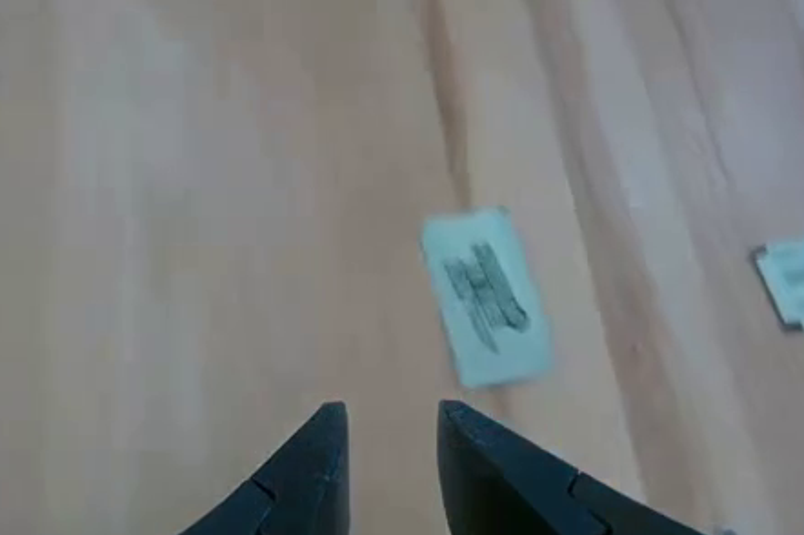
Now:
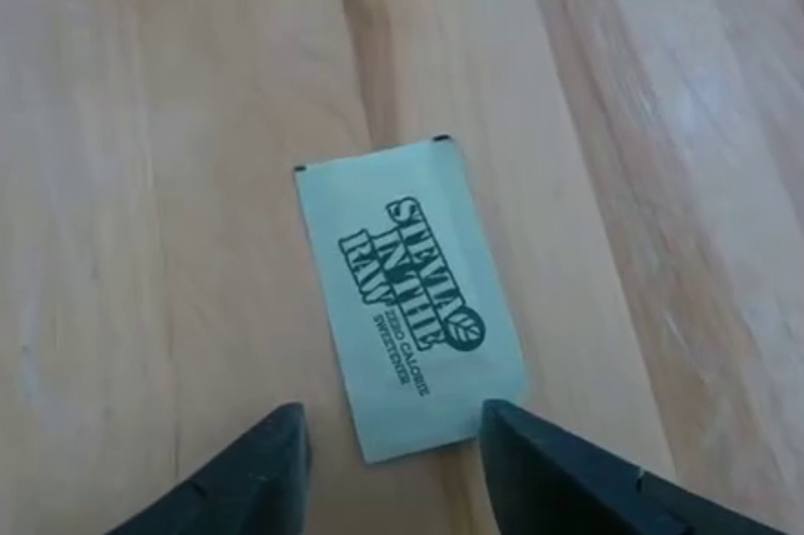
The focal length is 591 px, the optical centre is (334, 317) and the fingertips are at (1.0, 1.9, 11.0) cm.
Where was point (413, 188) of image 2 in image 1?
[486, 237]
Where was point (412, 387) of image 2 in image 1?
[490, 349]
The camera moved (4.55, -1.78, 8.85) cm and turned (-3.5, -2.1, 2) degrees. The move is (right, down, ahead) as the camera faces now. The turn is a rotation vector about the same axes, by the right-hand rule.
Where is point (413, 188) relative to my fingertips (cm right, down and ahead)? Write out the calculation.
Match in image 1: (486, 237)
Lens distortion: small
Without the rotation = (486, 237) rotated by (3.5, 2.1, -2) degrees = (507, 193)
Shift in x = 507 - 413 = 94 px
Pixels from centre = 507 - 334 = 173 px
Depth = (focal length × move right - pixels from centre × move ahead) / shift = (591 × 4.55 - 173 × 8.85) / 94 = (2689.05 - 1531.05) / 94 = 1158 / 94 = 12.3 cm
Right of the camera = (x - centre x) × depth / focal length = (413 - 334) × 12.3 / 591 = 1.6 cm
Down from the camera = (y - centre y) × depth / focal length = (188 - 317) × 12.3 / 591 = -2.7 cm
From the fingertips = (right, down, depth) - fingertips = (1.6, -2.7, 12.3) - (1.0, 1.9, 11.0) = (0.6, -4.6, 1.3) cm
Is that point where the fingertips would close? no
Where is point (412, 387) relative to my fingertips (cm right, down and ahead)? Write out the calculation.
Match in image 1: (490, 349)
Lens distortion: small
Without the rotation = (490, 349) rotated by (3.5, 2.1, -2) degrees = (514, 307)
Shift in x = 514 - 412 = 102 px
Pixels from centre = 514 - 334 = 180 px
Depth = (focal length × move right - pixels from centre × move ahead) / shift = (591 × 4.55 - 180 × 8.85) / 102 = (2689.05 - 1593) / 102 = 1096.05 / 102 = 10.7 cm
Right of the camera = (x - centre x) × depth / focal length = (412 - 334) × 10.7 / 591 = 1.4 cm
Down from the camera = (y - centre y) × depth / focal length = (387 - 317) × 10.7 / 591 = 1.3 cm
From the fingertips = (right, down, depth) - fingertips = (1.4, 1.3, 10.7) - (1.0, 1.9, 11.0) = (0.4, -0.6, -0.3) cm
Is that point where the fingertips would close? yes
